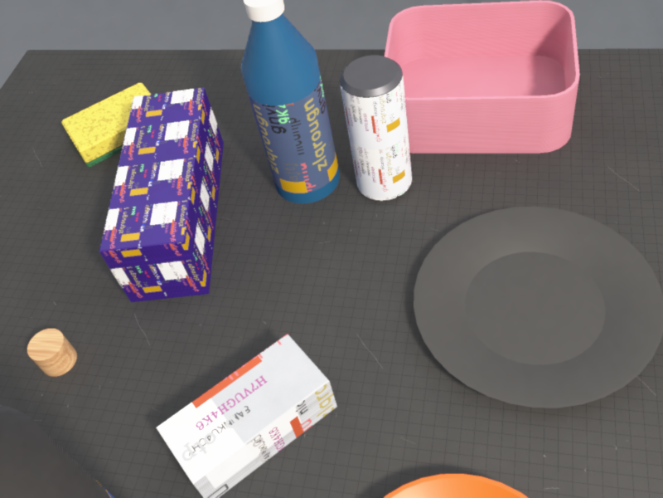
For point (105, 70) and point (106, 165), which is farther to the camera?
point (105, 70)

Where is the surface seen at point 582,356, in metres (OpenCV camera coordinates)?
(0.192, 0.082, 0.561)

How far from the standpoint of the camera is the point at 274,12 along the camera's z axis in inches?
22.39

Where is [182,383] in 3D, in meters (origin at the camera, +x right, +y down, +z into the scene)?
(-0.123, 0.111, 0.605)

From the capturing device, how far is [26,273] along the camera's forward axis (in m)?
0.706

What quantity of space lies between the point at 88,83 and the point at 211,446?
54.3 cm

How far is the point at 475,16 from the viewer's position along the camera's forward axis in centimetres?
76.6

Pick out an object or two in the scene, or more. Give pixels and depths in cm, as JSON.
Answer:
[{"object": "sponge", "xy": [103, 125], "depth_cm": 78.9}, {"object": "can", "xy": [377, 126], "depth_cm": 62.0}]

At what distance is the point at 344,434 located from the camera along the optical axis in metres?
0.556

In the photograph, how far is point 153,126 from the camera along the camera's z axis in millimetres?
697

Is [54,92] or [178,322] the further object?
[54,92]

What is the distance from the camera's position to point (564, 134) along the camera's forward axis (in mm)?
698

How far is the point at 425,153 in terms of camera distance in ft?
2.391

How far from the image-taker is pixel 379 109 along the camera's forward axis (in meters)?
0.606

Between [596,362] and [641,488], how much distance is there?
3.72 inches

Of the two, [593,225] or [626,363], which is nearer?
[626,363]

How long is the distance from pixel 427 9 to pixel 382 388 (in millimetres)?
412

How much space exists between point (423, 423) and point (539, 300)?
14.4cm
